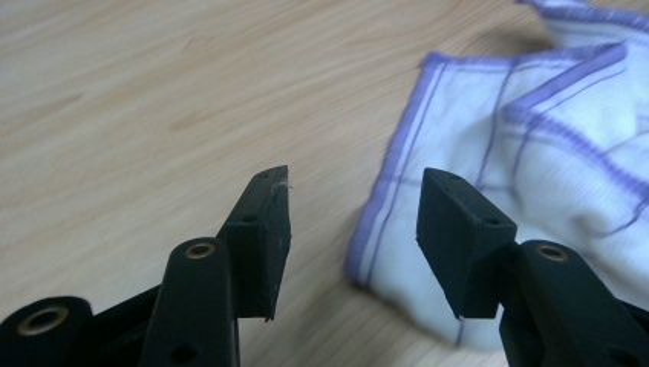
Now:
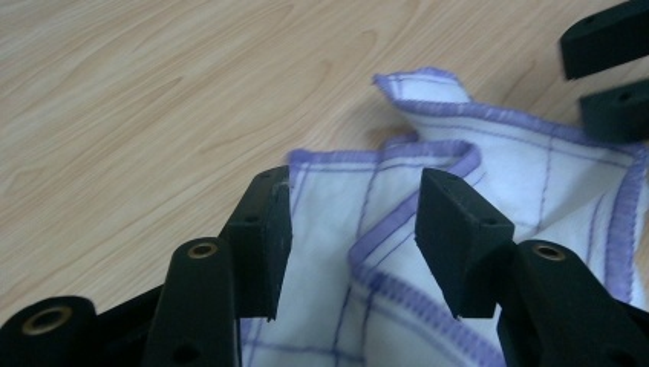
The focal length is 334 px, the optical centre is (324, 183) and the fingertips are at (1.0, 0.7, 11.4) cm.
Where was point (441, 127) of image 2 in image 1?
[585, 34]
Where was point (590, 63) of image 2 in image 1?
out of view
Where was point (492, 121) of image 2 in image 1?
[637, 29]
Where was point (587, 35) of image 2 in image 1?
out of view
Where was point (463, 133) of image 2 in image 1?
[605, 40]
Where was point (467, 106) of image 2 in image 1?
[618, 12]
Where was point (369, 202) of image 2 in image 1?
[505, 92]
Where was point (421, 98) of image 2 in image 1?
[573, 4]
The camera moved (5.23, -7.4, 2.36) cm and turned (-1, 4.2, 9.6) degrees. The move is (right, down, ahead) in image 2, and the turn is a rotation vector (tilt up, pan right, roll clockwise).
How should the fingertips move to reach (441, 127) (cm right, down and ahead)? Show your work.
Same point in image 1: (585, 34)
Lens distortion: small
With the camera's turn undone = (585, 34) rotated by (1, -4.2, -9.6) degrees = (523, -3)
Shift in y = -3 − 127 = -130 px
Pixels from centre = -3 − 183 = -186 px
Depth = (focal length × move down − pixels from centre × move ahead) ÷ shift = (334 × (-7.4) − (-186) × 2.36) ÷ (-130) = (-2471.6 − (-438.96)) ÷ (-130) = -2032.64 ÷ (-130) = 15.6 cm
Right of the camera = (x − centre x) × depth ÷ focal length = (441 − 324) × 15.6 ÷ 334 = 5.5 cm
Down from the camera = (y − centre y) × depth ÷ focal length = (127 − 183) × 15.6 ÷ 334 = -2.6 cm
Offset = (right, down, depth) − fingertips = (5.5, -2.6, 15.6) − (1.0, 0.7, 11.4) = (4.5, -3.3, 4.2) cm
Between the fingers? no
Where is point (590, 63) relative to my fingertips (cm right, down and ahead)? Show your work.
Same point in image 1: out of view, so can't triangulate
Depth ≈ 13.4 cm
Right of the camera ≈ 10.8 cm
Down from the camera ≈ -4.9 cm
Offset = (right, down, depth) − fingertips = (10.8, -4.9, 13.4) − (1.0, 0.7, 11.4) = (9.8, -5.6, 2.0) cm
Between the fingers? no
